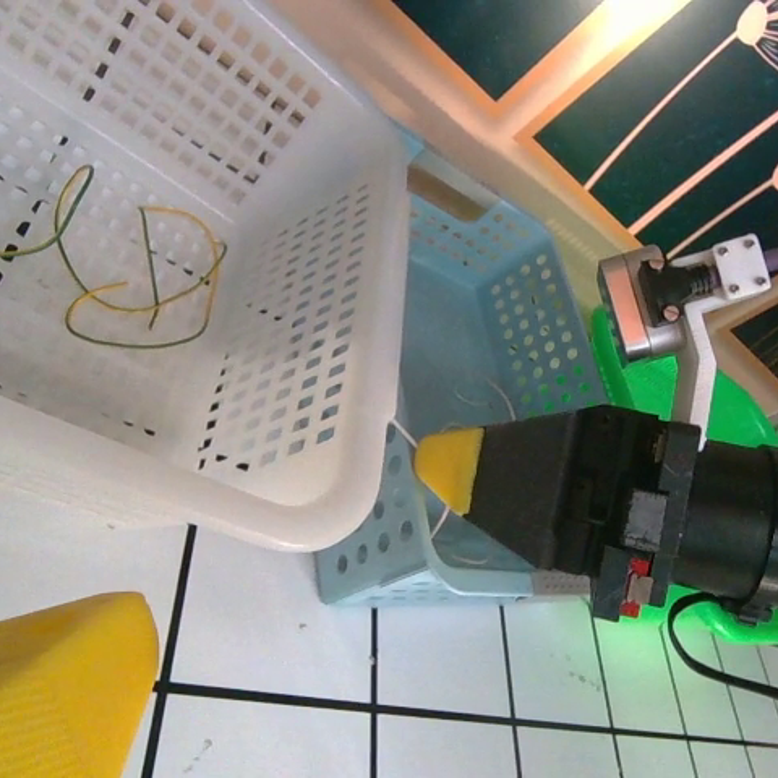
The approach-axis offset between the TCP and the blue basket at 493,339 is 16 inches.
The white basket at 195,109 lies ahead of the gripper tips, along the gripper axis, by 11 inches.
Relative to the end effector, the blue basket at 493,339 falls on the right.
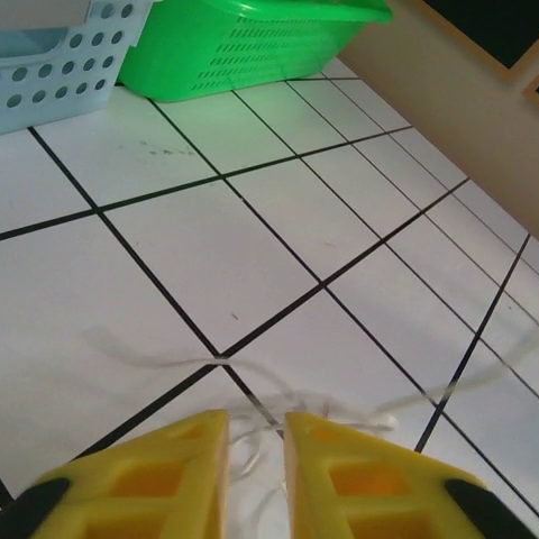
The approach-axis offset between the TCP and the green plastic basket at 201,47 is 10 inches.
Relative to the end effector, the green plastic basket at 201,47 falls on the left.
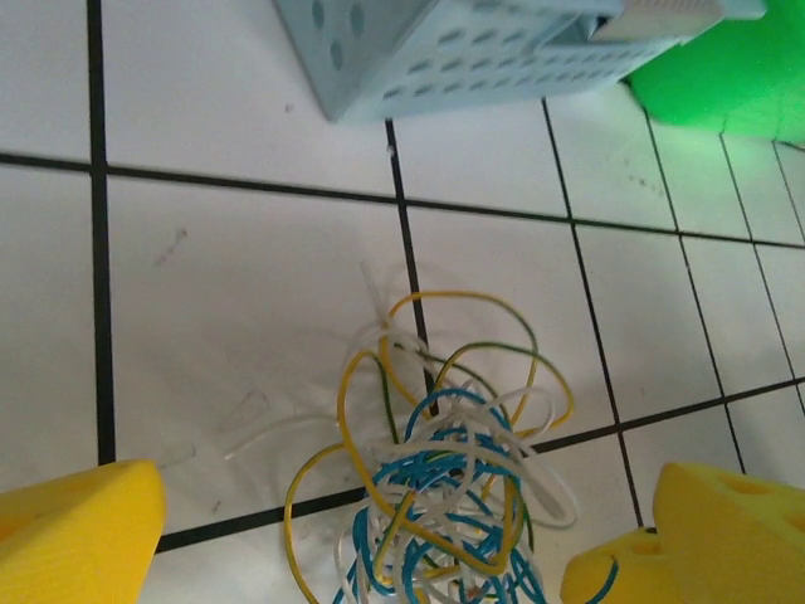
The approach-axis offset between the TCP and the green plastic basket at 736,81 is 9 inches.
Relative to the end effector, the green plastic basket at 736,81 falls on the right.
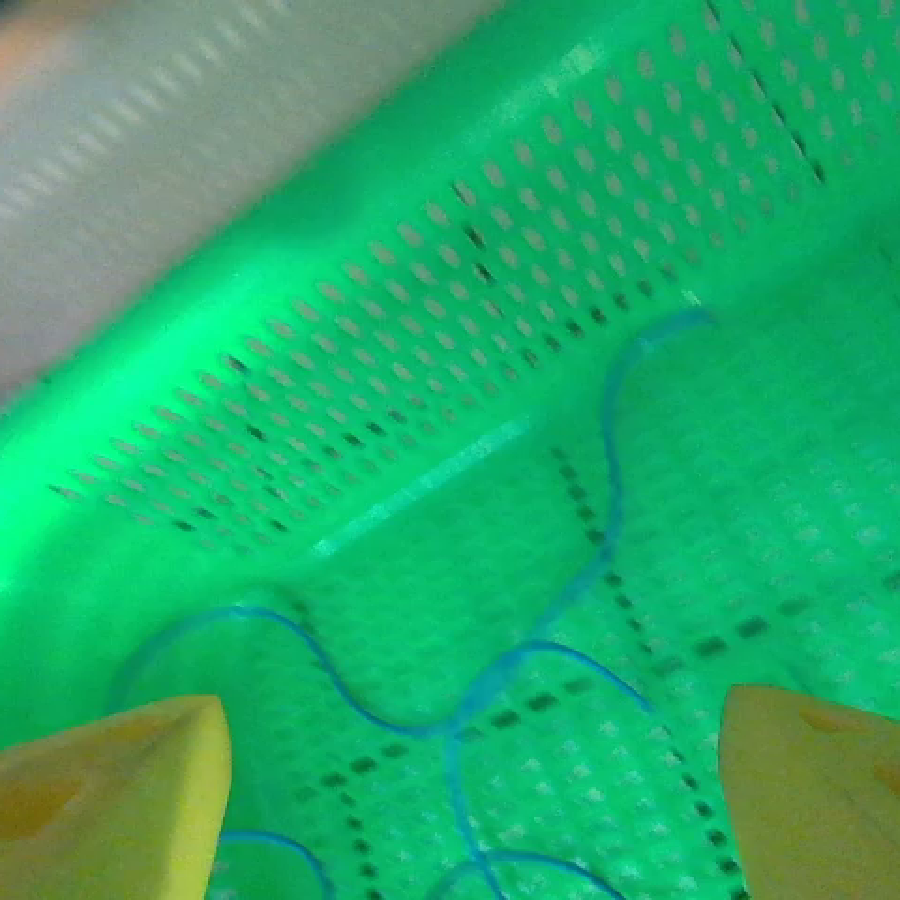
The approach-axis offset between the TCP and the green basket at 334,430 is 5 inches.
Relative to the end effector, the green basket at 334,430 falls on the left.
